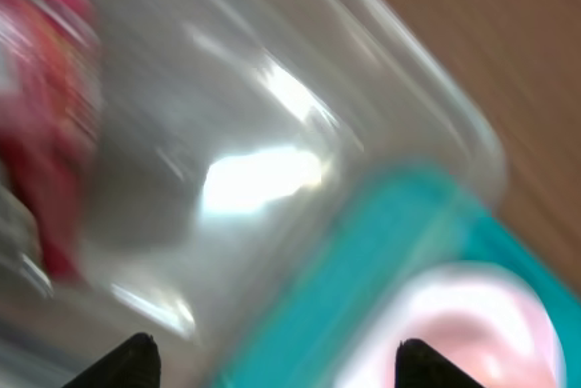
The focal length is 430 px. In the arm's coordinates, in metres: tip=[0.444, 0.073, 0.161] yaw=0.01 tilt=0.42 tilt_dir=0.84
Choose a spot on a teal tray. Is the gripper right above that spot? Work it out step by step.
Teal tray: pixel (413, 219)
Going straight down, the gripper lands at: (196, 219)
Gap right in the picture: about 0.144 m
Gap up in the picture: about -0.006 m
Picture right, in the arm's axes = (cos(yaw), sin(yaw)) = (cos(0.01), sin(0.01)) = (1.000, 0.010)
Picture up, in the arm's axes = (-sin(yaw), cos(yaw)) = (-0.010, 1.000)
Move = gap right * picture right + gap up * picture up = 0.144 * (1.000, 0.010) + (-0.006) * (-0.010, 1.000) = (0.144, -0.005) m
Goal = tip + move = (0.444, 0.073) + (0.144, -0.005) = (0.588, 0.068) m
Distance to move = sqrt(0.144^2 + (-0.005)^2) = 0.144 m
Lined up (within 0.02 m)? 0.144 >= 0.02, so no
